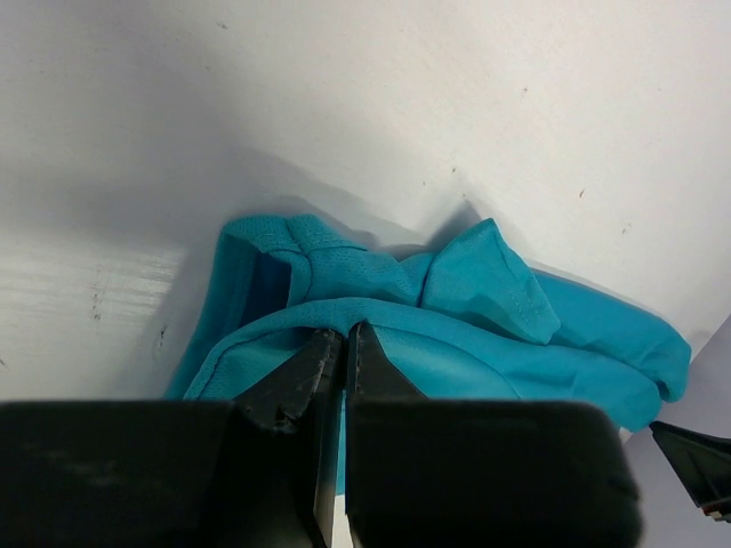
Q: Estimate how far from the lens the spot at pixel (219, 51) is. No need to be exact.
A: 0.12m or so.
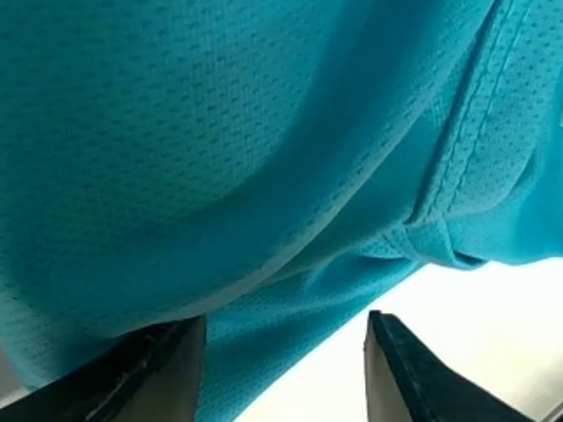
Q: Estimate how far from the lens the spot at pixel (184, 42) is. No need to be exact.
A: 0.09m or so.
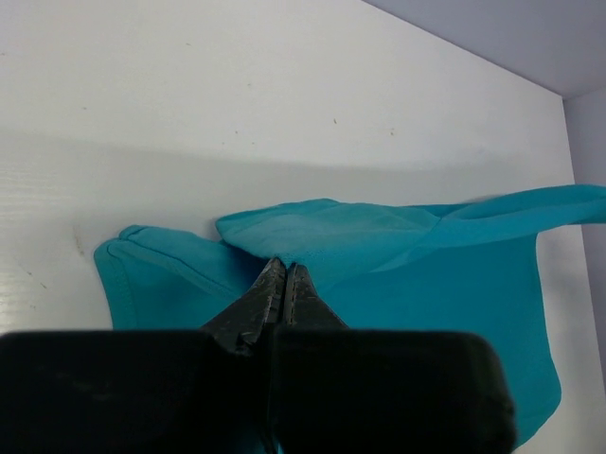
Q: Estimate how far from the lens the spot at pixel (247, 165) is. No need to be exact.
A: 0.29m or so.
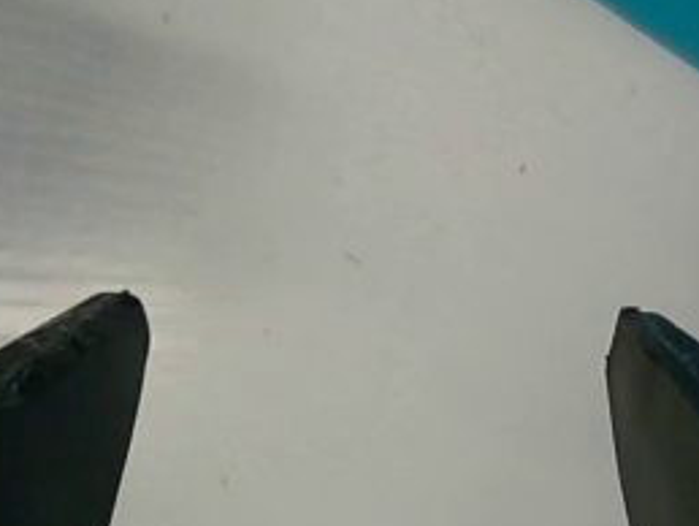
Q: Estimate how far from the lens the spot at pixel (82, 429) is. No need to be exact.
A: 0.13m or so.
